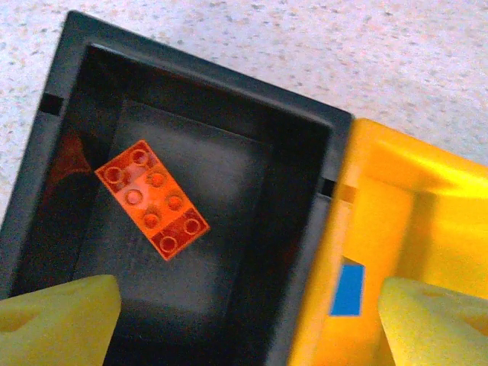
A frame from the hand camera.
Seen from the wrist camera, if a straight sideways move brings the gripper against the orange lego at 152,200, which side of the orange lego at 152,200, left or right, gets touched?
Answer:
right
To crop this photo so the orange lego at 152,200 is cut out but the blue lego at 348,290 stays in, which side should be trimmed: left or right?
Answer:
left
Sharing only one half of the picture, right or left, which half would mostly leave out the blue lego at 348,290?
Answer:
left
